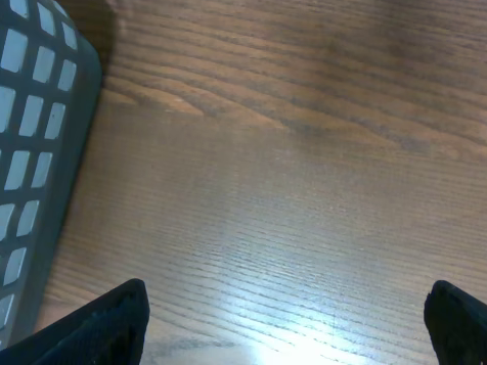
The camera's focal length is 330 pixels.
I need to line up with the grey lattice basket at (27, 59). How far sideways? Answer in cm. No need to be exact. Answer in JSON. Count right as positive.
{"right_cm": -16}
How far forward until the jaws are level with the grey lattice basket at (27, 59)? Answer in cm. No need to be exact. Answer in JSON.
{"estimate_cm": 14}
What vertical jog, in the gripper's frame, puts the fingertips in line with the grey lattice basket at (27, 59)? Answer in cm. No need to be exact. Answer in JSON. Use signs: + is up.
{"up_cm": 5}
